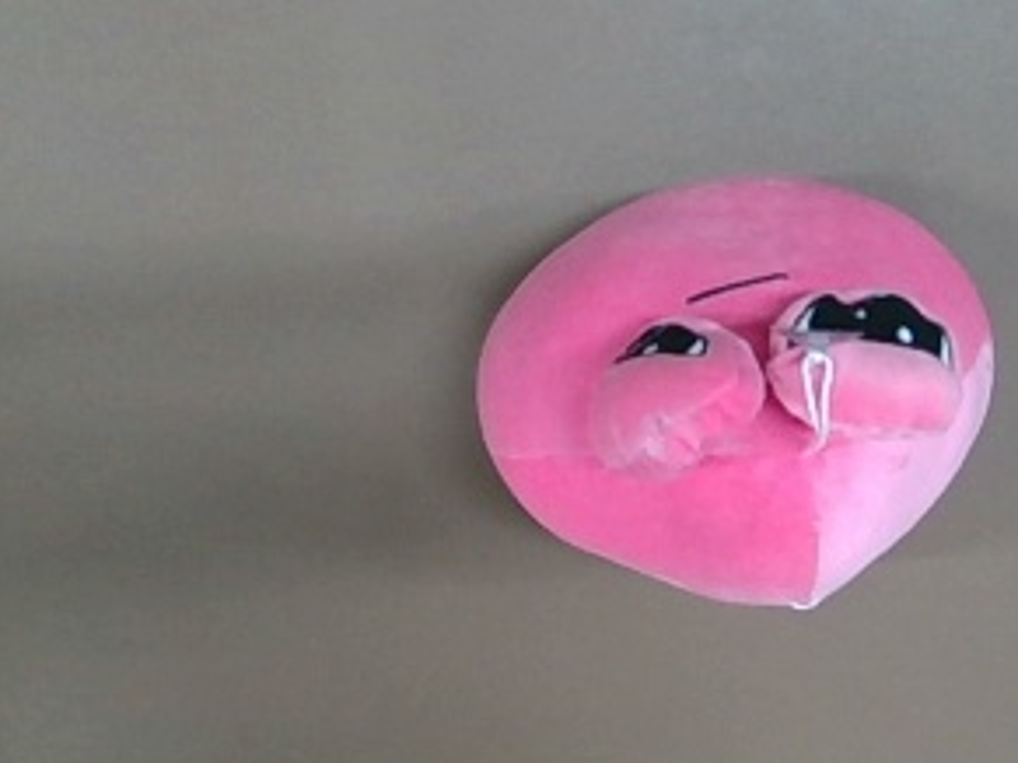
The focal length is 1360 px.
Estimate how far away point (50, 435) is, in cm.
58.6
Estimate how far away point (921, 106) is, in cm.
54.7
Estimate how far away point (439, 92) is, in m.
0.554
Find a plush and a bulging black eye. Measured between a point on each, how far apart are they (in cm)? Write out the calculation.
Plush: at (736, 383), depth: about 38.1 cm
Bulging black eye: at (883, 320), depth: about 39.8 cm
Difference in the image plane: about 4.8 cm
Depth difference = 39.8 - 38.1 = 1.7 cm
Total distance = sqrt(difference in the image plane^2 + depth difference^2) = sqrt(4.8^2 + 1.7^2) = 5.1 cm
